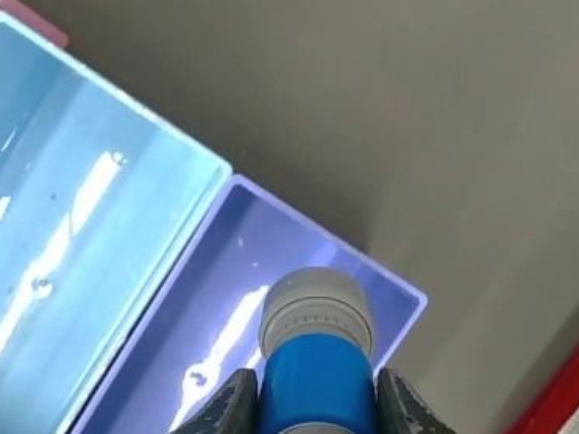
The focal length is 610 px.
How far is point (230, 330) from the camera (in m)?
0.258
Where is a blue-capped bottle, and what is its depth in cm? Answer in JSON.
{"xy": [317, 411], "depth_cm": 12.1}
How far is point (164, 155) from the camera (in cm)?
23.8
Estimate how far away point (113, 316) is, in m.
0.251
